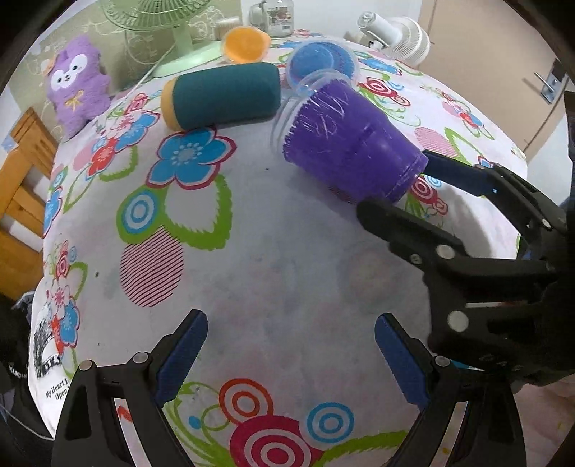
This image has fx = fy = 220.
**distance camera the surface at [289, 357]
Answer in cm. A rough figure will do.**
11

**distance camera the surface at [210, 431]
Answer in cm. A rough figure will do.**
9

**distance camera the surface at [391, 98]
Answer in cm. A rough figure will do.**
22

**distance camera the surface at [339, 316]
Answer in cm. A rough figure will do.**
12

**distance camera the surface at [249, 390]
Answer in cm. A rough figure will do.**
10

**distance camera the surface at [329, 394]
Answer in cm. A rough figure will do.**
10

